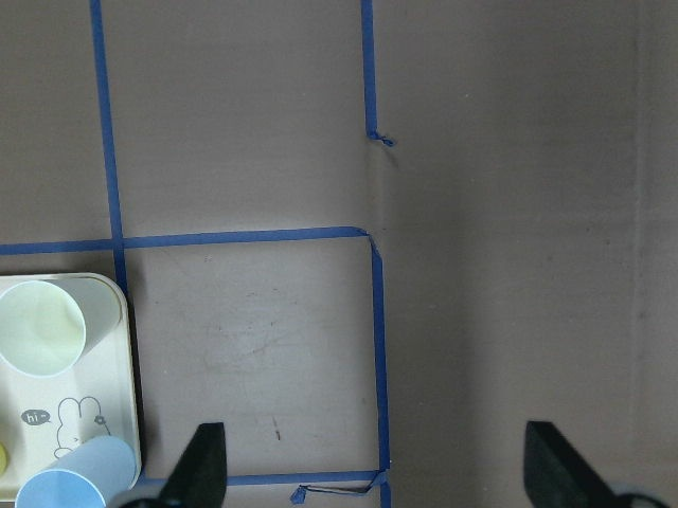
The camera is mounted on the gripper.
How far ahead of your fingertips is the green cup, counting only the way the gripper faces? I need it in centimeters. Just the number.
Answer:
27.2
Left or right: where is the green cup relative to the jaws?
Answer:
left
